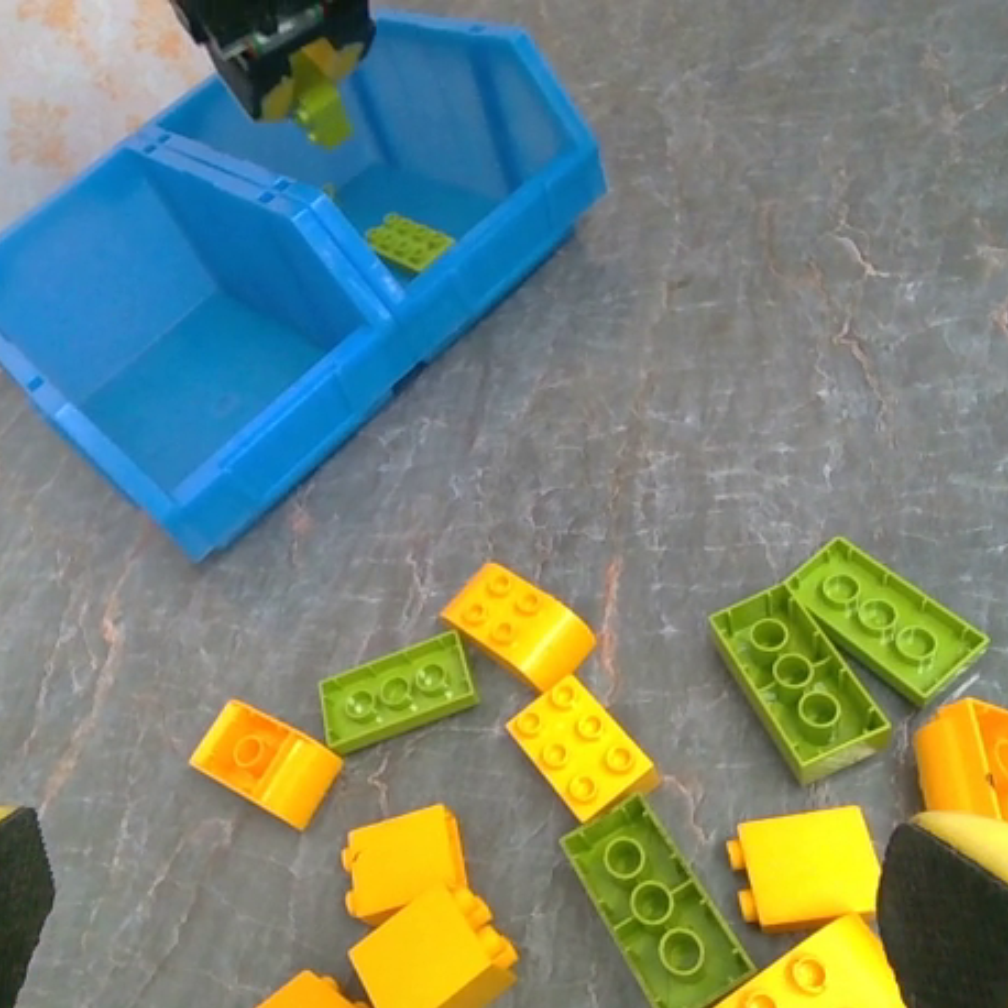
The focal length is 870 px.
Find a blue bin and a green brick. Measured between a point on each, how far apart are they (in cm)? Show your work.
Blue bin: pixel (196, 313), depth ~ 59.1 cm
Green brick: pixel (687, 958), depth ~ 26.4 cm
Gap across the image ~ 37.4 cm
Depth gap = 59.1 - 26.4 = 32.7 cm
Straight-line distance = sqrt(gap across the image**2 + depth gap**2) = sqrt(37.4**2 + 32.7**2) = 49.7 cm
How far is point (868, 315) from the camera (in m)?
0.404
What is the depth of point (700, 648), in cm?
33.6
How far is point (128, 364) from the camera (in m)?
0.582
